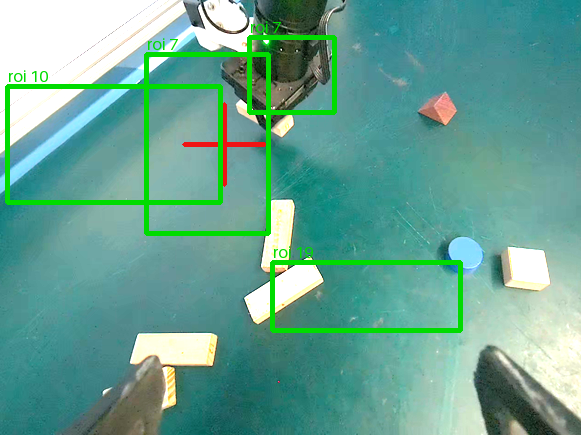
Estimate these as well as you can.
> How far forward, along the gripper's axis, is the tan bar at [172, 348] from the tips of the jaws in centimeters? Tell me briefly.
It's 13.6 cm.
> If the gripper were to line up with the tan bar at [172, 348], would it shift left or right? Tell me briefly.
Left.
